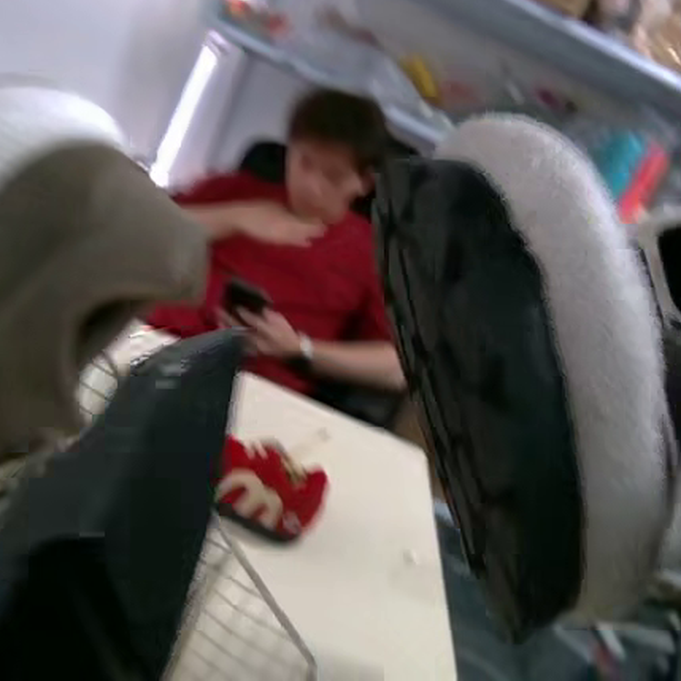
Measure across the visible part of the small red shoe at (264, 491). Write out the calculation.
Real size ≈ 6.9 cm
Edge pixels: (247, 528), (283, 452)
Size in pixels = √((283 − 247)² + (528 − 452)²) = 84 px
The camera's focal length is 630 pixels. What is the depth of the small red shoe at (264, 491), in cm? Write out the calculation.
Distance from the camera = focal length × real size ÷ size in pixels = 630 × 6.9 ÷ 84 = 51.8 cm
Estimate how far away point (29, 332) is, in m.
0.20
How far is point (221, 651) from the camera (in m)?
0.38
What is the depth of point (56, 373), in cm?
20.3
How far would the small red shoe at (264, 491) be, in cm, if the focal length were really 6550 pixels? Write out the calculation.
Distance from the camera = focal length × real size ÷ size in pixels = 6550 × 6.9 ÷ 84 = 538.0 cm
